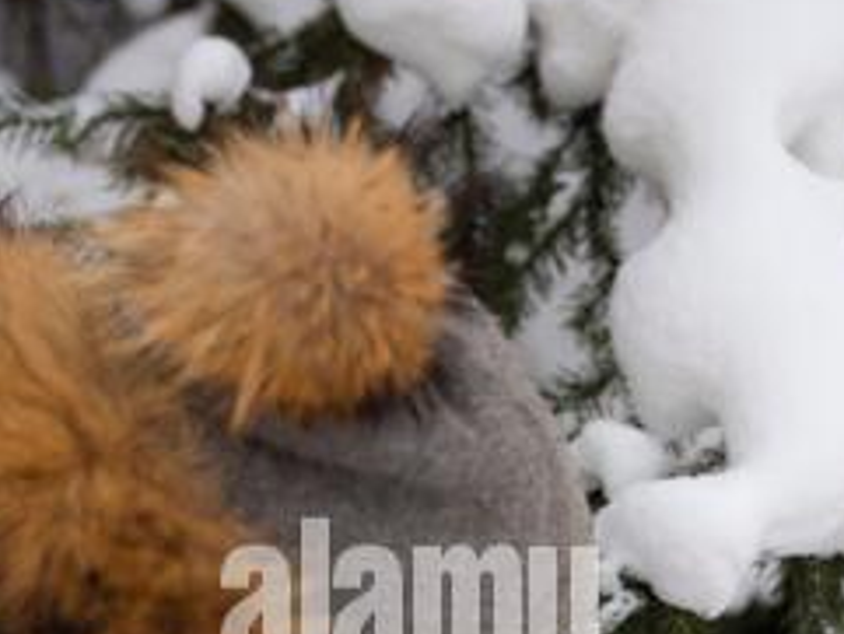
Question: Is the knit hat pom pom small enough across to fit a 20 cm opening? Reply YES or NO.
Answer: YES

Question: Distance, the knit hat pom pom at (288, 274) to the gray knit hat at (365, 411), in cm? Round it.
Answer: Looks like 6 cm.

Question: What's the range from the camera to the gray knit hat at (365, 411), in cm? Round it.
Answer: Somewhere near 117 cm.

